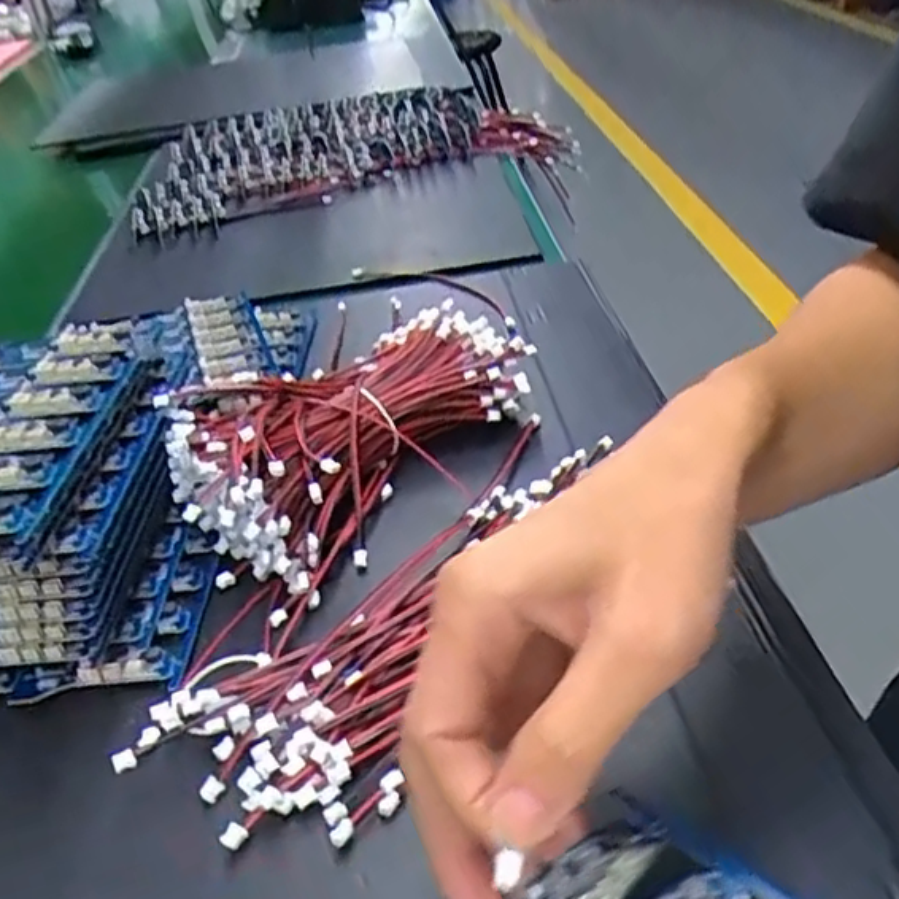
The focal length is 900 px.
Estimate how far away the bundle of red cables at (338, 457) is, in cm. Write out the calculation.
Endpoints: (251, 573), (510, 319)
True size: about 18.5 cm
Size in the image = sqrt((510 - 251)^2 + (573 - 319)^2) = 363 px
Distance from the camera = focal length * true size / size in the image = 900 * 18.5 / 363 = 45.9 cm
